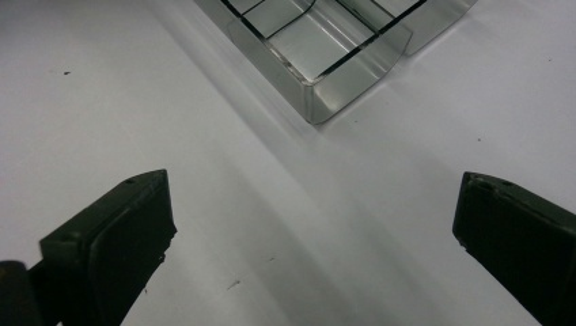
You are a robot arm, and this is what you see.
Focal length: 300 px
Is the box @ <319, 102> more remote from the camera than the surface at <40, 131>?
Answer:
No
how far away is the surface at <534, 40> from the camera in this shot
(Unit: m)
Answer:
0.155
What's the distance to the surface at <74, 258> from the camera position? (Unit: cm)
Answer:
5.2
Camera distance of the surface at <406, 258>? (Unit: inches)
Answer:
5.0
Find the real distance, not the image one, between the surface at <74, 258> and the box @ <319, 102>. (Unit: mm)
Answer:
96
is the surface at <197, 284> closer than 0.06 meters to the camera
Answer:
No
